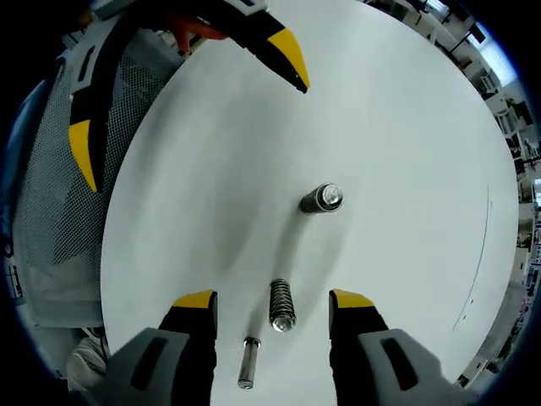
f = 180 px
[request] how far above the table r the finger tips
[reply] The tips are 2.1 centimeters up.
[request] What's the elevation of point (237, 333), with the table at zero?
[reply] Its height is 0.0 centimeters.
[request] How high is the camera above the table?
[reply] It's 15.0 centimeters up.
